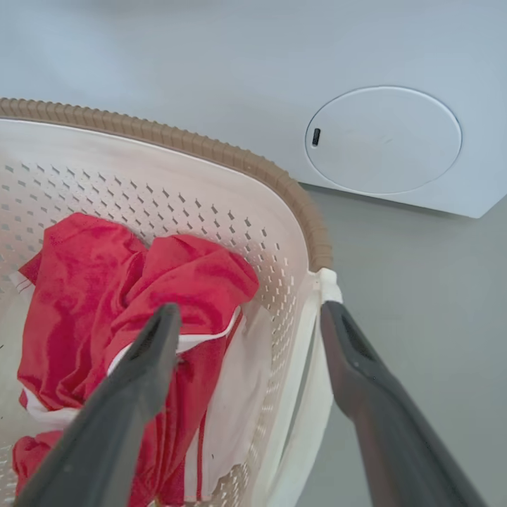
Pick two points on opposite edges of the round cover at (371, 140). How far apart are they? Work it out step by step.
Actual size ≈ 9.8 cm
Edge pixels: (305, 143), (462, 136)
Size in pixels = √((462 − 305)² + (143 − 136)²) = 157 px
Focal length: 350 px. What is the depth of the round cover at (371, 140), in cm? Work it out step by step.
Depth = focal length × actual size ÷ size in pixels = 350 × 9.8 ÷ 157 = 21.8 cm
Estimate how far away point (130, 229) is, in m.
0.26
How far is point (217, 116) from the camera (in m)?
0.25
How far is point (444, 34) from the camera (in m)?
0.15
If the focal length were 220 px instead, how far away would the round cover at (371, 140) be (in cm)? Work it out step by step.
Depth = focal length × actual size ÷ size in pixels = 220 × 9.8 ÷ 157 = 13.7 cm
